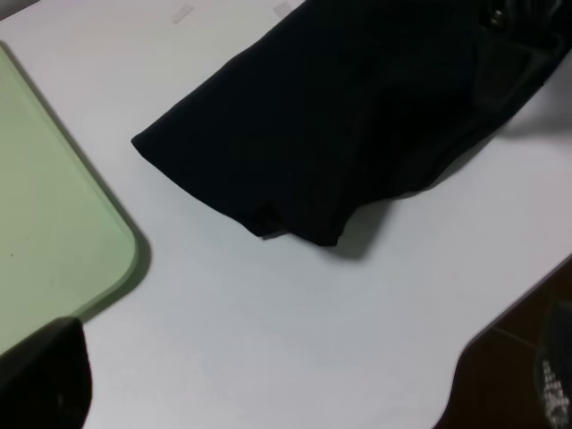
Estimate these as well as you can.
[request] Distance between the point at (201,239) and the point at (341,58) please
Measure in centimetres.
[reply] 19.5 centimetres
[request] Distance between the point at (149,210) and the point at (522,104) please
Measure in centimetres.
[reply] 31.9 centimetres
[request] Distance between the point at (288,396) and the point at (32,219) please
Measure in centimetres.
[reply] 25.8 centimetres
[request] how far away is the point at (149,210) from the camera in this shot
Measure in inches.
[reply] 17.5 inches
